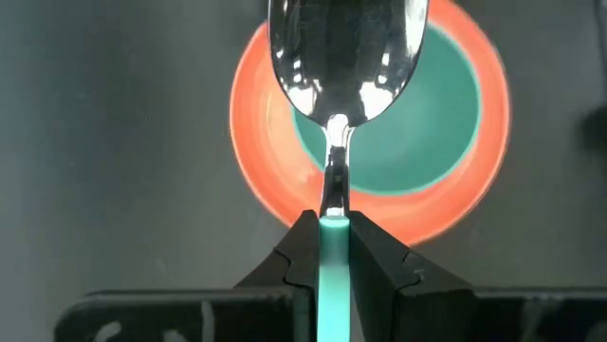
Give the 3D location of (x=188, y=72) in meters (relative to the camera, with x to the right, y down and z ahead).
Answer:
(-0.131, -0.112, 0.340)

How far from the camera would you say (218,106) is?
33.5 centimetres

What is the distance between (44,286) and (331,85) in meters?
0.398

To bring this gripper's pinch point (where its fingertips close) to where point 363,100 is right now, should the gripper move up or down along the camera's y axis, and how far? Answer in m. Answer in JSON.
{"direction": "up", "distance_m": 0.042}

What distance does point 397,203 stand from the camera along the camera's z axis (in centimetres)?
30.6

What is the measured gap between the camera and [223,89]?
337 mm

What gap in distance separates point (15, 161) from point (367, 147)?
0.385 m

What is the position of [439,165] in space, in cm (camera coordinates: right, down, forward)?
(11.0, -0.7, 25.3)

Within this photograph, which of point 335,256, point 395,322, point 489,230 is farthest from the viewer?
point 489,230

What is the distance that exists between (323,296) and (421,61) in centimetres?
25.4

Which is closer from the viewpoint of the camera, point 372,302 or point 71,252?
point 372,302

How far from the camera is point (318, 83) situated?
3.71 inches

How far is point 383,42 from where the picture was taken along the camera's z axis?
9.0 cm

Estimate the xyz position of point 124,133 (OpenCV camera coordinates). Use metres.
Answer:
(-0.200, -0.045, 0.337)

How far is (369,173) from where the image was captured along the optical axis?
0.869 feet

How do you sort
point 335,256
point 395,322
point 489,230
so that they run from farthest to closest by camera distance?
point 489,230 > point 335,256 > point 395,322

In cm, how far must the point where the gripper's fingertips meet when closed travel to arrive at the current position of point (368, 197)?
20.5

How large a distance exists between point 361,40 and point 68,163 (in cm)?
37.4

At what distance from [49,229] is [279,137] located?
271mm

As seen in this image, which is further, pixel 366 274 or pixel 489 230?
pixel 489 230

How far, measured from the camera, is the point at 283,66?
0.095 metres

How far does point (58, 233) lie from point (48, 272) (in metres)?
0.042

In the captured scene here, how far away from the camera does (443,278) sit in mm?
61

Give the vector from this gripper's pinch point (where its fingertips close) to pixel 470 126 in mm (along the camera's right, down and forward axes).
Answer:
(124, -57, 138)

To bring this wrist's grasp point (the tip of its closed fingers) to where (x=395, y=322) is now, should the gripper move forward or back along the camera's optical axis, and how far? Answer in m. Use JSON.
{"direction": "back", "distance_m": 0.049}

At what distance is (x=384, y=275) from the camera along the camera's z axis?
0.064 meters

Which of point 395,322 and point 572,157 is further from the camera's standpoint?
point 572,157
